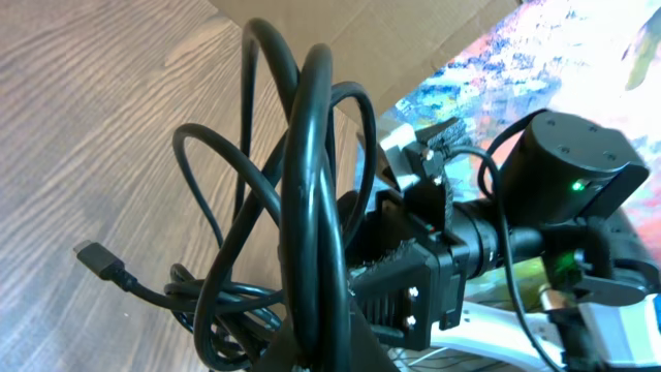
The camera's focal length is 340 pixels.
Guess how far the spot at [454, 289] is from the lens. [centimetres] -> 20.4
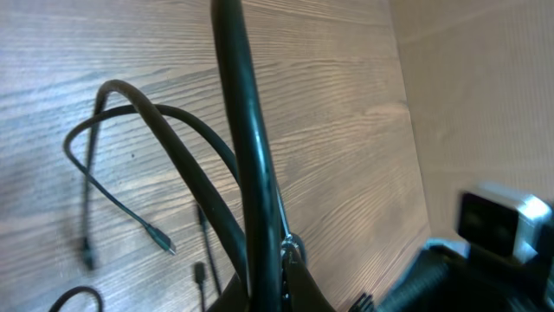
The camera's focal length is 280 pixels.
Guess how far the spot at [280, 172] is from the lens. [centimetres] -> 45.7
